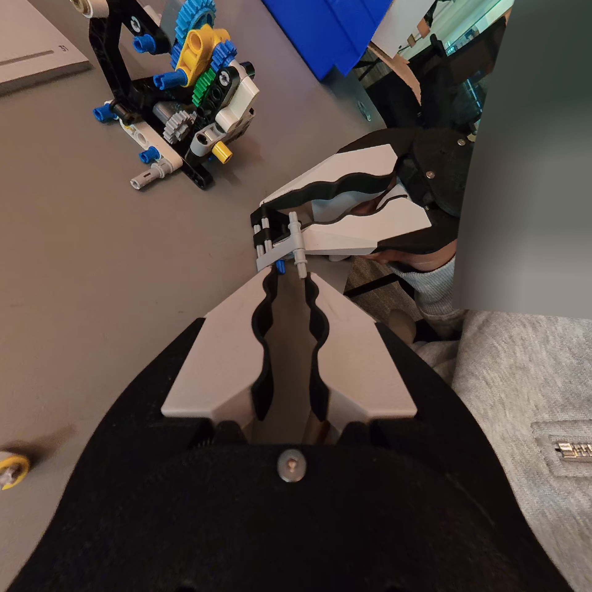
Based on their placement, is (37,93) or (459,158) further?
(459,158)

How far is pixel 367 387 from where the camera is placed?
0.070 metres

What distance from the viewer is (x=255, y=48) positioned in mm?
239

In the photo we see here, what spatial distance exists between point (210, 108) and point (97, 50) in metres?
0.053

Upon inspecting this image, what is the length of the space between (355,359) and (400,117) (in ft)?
7.247

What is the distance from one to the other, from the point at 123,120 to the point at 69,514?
147 millimetres

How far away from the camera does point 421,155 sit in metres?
0.171

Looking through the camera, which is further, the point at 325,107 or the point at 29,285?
the point at 325,107

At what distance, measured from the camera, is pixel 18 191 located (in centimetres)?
9.4

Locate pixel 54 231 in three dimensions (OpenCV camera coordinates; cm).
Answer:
(-9.5, -2.5, 9.7)

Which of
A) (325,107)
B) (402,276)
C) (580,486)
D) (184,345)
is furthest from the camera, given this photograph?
(325,107)

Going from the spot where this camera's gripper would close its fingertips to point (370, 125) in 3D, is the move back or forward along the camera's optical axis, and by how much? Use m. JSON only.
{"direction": "forward", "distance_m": 0.252}

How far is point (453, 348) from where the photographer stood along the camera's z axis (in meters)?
0.294

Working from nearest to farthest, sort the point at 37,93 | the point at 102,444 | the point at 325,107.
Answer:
the point at 102,444 → the point at 37,93 → the point at 325,107

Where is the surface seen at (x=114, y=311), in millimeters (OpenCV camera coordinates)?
(-75, 6, 103)

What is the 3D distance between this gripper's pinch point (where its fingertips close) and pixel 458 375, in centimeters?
18.2

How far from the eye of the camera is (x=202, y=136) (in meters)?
0.123

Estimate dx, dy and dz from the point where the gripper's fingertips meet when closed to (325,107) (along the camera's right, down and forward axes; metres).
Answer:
(0.037, -0.220, 0.156)

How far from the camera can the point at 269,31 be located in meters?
0.269

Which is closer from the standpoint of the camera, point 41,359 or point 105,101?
point 41,359

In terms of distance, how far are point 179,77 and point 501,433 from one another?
27.9cm

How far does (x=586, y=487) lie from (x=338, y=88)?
46.9 cm

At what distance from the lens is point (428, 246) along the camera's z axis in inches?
6.18

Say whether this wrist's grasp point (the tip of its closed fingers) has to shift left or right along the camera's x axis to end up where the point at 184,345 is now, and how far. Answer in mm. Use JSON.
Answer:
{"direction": "left", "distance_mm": 38}

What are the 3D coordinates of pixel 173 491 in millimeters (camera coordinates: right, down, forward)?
(-23, 36, 46)

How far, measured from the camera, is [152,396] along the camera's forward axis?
0.067m

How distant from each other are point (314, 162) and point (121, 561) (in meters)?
0.278
